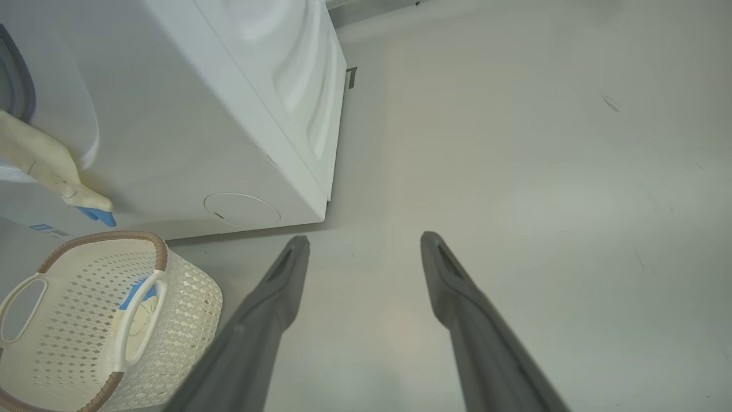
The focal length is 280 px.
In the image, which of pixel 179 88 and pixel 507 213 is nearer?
pixel 179 88

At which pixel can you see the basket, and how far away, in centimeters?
[189, 297], 38.3 centimeters

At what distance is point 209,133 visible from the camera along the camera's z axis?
11.40 inches

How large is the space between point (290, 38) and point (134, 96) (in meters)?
0.233

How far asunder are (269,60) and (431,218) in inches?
12.25

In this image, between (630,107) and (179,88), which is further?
(630,107)

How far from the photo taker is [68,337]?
44.2 cm

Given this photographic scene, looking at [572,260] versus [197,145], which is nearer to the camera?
[197,145]

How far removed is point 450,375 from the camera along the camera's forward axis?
321mm

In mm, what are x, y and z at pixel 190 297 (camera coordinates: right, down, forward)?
(-244, 131, 385)

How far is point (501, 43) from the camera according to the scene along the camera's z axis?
1.984 ft

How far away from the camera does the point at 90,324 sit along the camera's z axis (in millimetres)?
473

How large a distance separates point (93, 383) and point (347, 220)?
1.636ft

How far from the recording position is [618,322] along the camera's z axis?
0.996 ft

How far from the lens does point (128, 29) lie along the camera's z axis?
7.78 inches

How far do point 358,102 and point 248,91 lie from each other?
0.369 m

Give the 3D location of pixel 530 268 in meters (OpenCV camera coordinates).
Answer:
(0.212, 0.084, 0.358)

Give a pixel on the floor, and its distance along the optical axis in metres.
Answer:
(542, 172), 0.424 metres

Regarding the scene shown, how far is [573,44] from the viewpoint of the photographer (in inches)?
21.53
